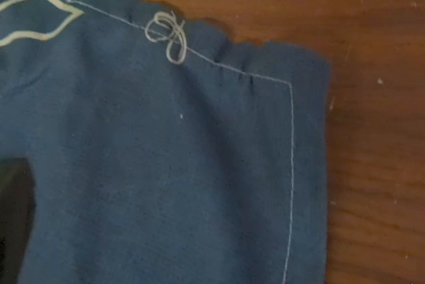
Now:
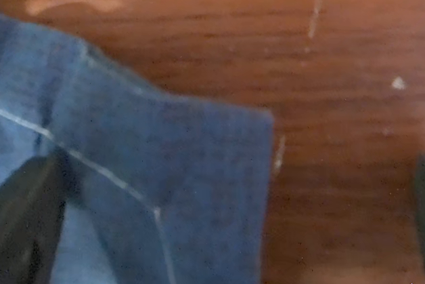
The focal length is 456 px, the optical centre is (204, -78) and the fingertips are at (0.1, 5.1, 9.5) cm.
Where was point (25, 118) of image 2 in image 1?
[236, 68]
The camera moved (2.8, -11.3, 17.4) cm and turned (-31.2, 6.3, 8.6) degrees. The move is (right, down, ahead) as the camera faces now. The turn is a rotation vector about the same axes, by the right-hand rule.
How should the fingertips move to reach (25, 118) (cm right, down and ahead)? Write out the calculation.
Match in image 1: (236, 68)
Lens distortion: small
Without the rotation = (236, 68) rotated by (31.2, -6.3, -8.6) degrees = (187, -189)
Shift in y = -189 − 118 = -307 px
Pixels from centre = -189 − (-78) = -111 px
Depth = (focal length × move down − pixels from centre × move ahead) / shift = (456 × (-11.3) − (-111) × 17.4) / (-307) = (-5152.8 − (-1931.4)) / (-307) = -3221.4 / (-307) = 10.5 cm
Right of the camera ≈ -4.1 cm
Down from the camera ≈ 4.2 cm
Offset = (right, down, depth) − fingertips = (-4.1, 4.2, 10.5) − (0.1, 5.1, 9.5) = (-4.2, -0.9, 1.0) cm
Between the fingers? maybe
